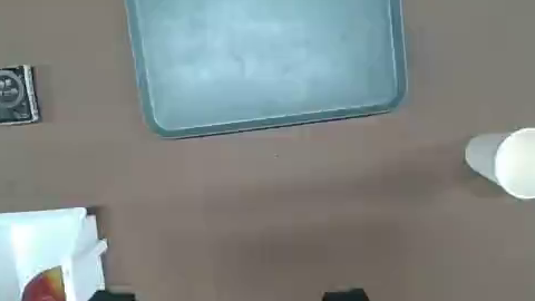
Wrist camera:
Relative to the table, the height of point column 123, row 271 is 0 millimeters.
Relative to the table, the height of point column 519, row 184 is 104 millimeters.
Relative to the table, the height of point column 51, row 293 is 65 millimeters.
